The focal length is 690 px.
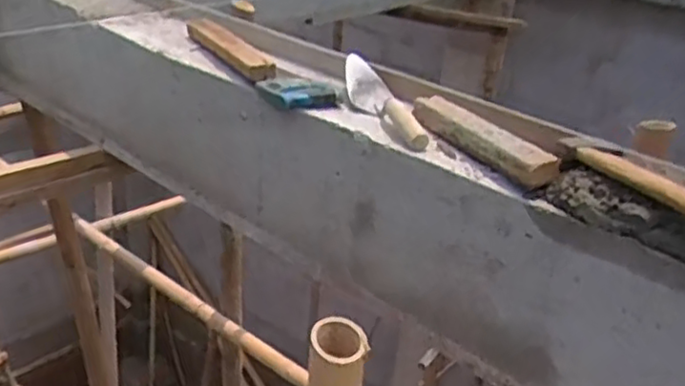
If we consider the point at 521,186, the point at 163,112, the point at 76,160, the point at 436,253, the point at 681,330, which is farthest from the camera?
the point at 76,160

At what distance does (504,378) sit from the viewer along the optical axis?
1.110m

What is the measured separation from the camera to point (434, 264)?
1.135m

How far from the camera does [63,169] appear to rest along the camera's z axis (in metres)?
1.682

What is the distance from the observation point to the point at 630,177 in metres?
0.935

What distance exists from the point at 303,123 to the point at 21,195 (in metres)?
0.835

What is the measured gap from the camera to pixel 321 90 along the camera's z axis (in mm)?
1255

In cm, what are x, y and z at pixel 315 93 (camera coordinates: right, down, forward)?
(-5.0, -18.2, 125.6)

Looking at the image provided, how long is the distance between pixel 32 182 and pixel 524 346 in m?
1.234

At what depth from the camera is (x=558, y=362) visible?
1.024 m

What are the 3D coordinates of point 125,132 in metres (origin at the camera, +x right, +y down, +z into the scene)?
(-0.518, -0.145, 1.639)

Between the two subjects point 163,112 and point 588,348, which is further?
point 163,112

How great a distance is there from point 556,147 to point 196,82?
2.461 ft

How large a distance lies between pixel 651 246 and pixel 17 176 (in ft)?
4.609

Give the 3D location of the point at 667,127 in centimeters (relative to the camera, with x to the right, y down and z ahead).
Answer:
(65.4, -13.2, 138.3)

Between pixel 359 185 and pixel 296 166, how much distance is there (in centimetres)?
15.2

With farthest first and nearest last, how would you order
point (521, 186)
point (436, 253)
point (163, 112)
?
1. point (163, 112)
2. point (436, 253)
3. point (521, 186)

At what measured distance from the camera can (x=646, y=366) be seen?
0.933 m

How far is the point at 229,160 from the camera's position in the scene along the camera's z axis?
1.422 meters

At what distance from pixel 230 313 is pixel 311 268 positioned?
1.196m

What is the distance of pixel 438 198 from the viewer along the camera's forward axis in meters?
1.093

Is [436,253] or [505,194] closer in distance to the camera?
[505,194]

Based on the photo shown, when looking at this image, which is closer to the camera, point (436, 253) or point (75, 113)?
point (436, 253)
